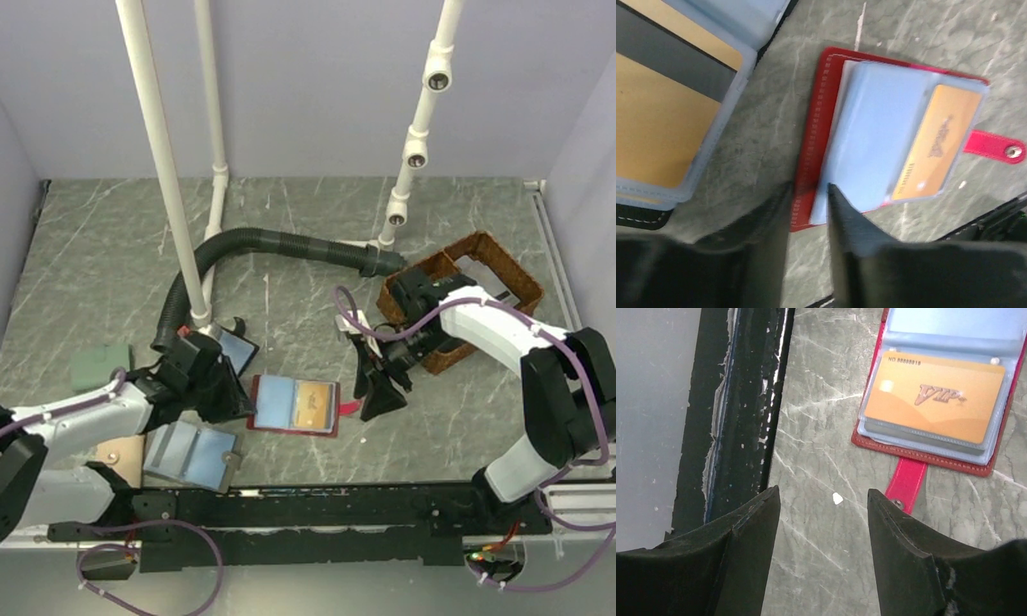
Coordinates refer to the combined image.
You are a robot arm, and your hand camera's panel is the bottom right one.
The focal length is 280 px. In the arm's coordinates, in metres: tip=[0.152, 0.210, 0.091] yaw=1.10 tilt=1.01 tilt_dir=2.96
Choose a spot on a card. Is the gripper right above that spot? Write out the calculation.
Card: at (933, 395)
Where the gripper would land: (869, 491)
Offset right in the picture ≈ 0.053 m
Offset up in the picture ≈ 0.070 m
Picture right, in the arm's axes = (cos(yaw), sin(yaw)) = (cos(1.10), sin(1.10)) = (0.454, 0.891)
Picture up, in the arm's axes = (-sin(yaw), cos(yaw)) = (-0.891, 0.454)
Move = offset right × picture right + offset up × picture up = 0.053 × (0.454, 0.891) + 0.070 × (-0.891, 0.454) = (-0.038, 0.079) m
Target = tip + move = (0.152, 0.210) + (-0.038, 0.079) = (0.114, 0.289) m
Length of the move = √((-0.038)² + 0.079²) = 0.088 m
Lined up (within 0.02 m)? 0.088 ≥ 0.02, so no
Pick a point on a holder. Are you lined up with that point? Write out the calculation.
Holder: at (928, 457)
Where the gripper would land: (869, 491)
Offset right in the picture ≈ 0.047 m
Offset up in the picture ≈ 0.025 m
Picture right, in the arm's axes = (cos(yaw), sin(yaw)) = (cos(1.10), sin(1.10)) = (0.454, 0.891)
Picture up, in the arm's axes = (-sin(yaw), cos(yaw)) = (-0.891, 0.454)
Move = offset right × picture right + offset up × picture up = 0.047 × (0.454, 0.891) + 0.025 × (-0.891, 0.454) = (-0.001, 0.053) m
Target = tip + move = (0.152, 0.210) + (-0.001, 0.053) = (0.151, 0.263) m
Length of the move = √((-0.001)² + 0.053²) = 0.053 m
Lined up (within 0.02 m)? 0.053 ≥ 0.02, so no
